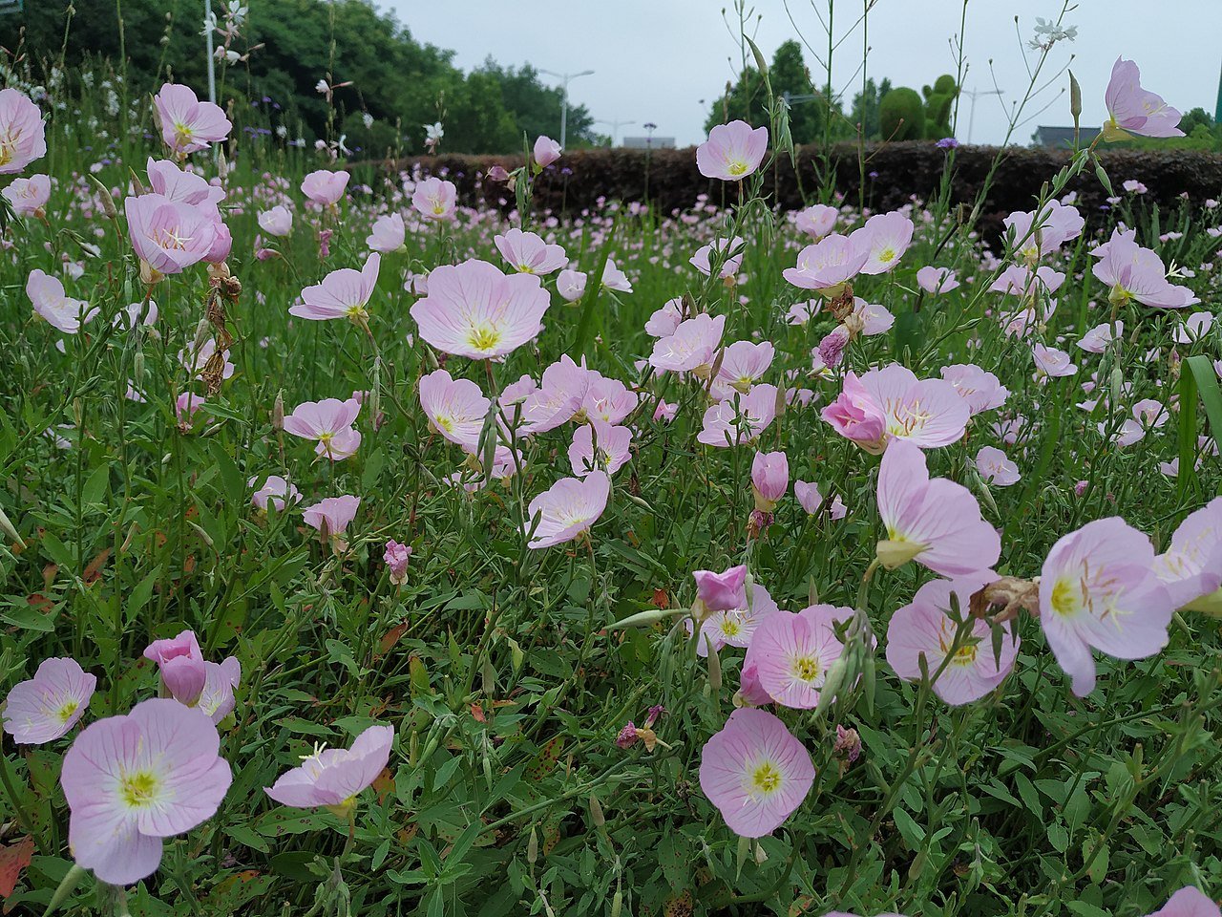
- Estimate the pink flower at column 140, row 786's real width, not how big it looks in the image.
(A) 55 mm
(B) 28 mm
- A
